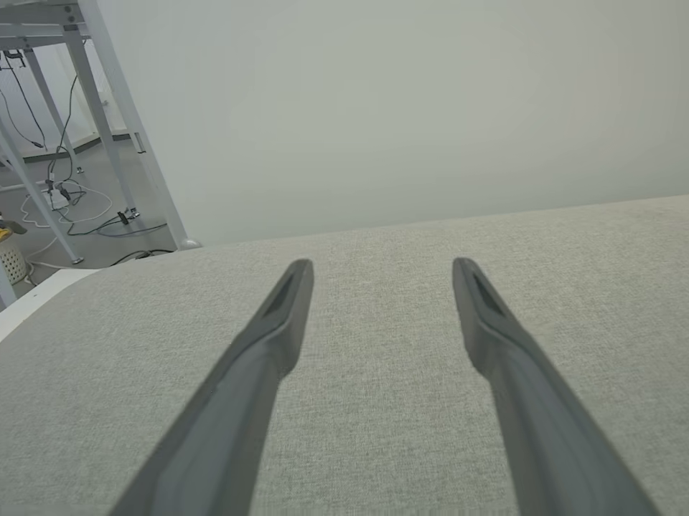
(1) Any idea how far the spot at pixel (0, 206) is from the spot at pixel (245, 30)? Give it in mm.
Solution: 2193
(2) From the camera, how far is the spot at pixel (108, 481)? Give it in mm.
Solution: 208
(3) I need to know if the spot at pixel (245, 30) is closer than 320 mm to the camera.
Solution: no
(4) Distance of the spot at pixel (0, 206) from the lens? Give it in mm.
Solution: 1902
(5) Please tell me the depth of the spot at pixel (283, 497) as seen from the camera. Give it in mm.
Solution: 186
